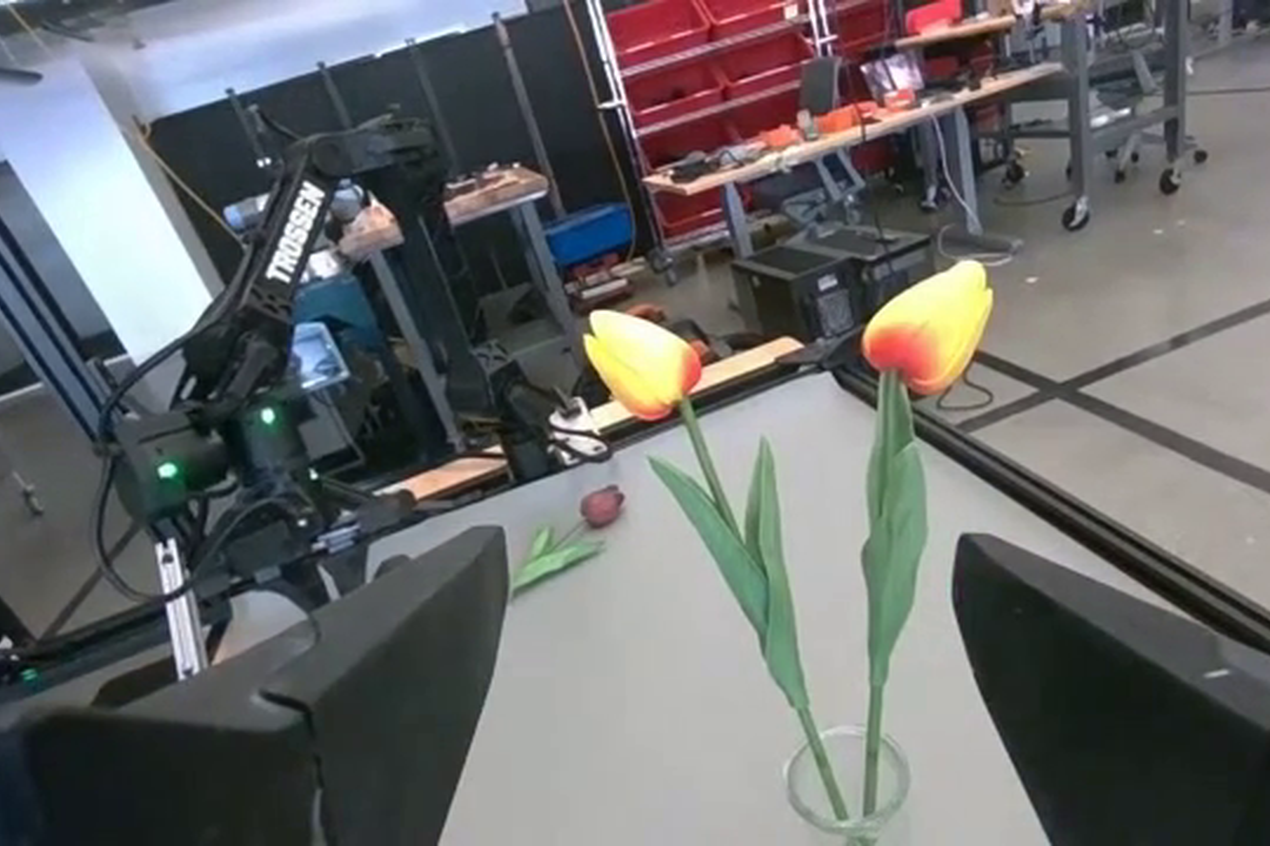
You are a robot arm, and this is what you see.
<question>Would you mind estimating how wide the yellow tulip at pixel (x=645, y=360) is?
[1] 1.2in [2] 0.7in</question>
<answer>1</answer>
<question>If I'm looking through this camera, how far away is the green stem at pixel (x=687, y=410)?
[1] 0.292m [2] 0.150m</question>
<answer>1</answer>
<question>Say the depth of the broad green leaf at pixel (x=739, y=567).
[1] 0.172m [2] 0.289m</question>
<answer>2</answer>
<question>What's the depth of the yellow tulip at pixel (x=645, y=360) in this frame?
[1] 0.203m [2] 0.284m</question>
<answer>2</answer>
